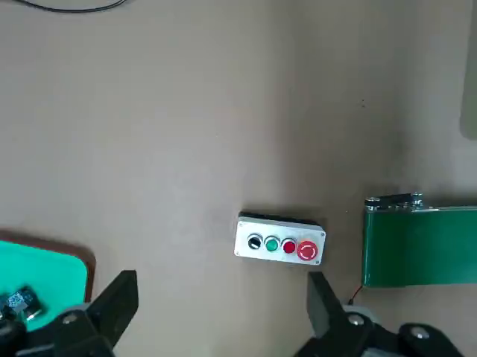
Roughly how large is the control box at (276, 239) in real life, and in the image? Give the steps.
Actual span ≈ 17.0 cm
Endpoints: (236, 234), (323, 245)
Span in the image = sqrt((323 - 236)^2 + (245 - 234)^2) = 88 px
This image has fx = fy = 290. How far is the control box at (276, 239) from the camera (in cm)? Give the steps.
Depth = focal length * actual span / span in the image = 290 * 17.0 / 88 = 56.0 cm
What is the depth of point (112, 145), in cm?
59.5
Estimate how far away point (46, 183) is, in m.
0.610
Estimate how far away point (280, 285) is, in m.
0.646
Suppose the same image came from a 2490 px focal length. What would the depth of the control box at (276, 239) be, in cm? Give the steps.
Depth = focal length * actual span / span in the image = 2490 * 17.0 / 88 = 481.0 cm
